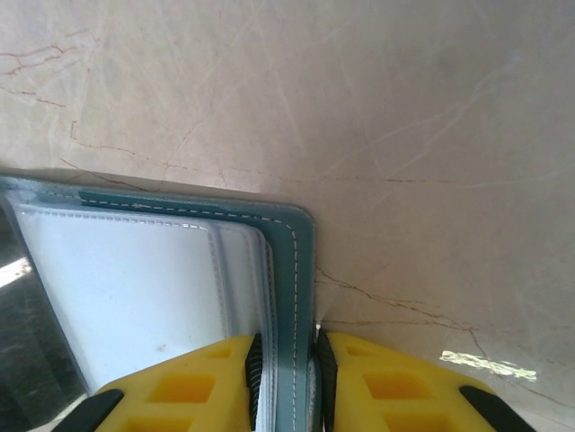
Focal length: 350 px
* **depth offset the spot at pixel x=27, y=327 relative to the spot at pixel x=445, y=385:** 5 centimetres
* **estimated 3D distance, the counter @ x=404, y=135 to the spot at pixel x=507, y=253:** 3 centimetres
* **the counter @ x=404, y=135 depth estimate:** 6 centimetres
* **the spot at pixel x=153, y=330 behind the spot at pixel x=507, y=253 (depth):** 4 centimetres
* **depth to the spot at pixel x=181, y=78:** 7 centimetres
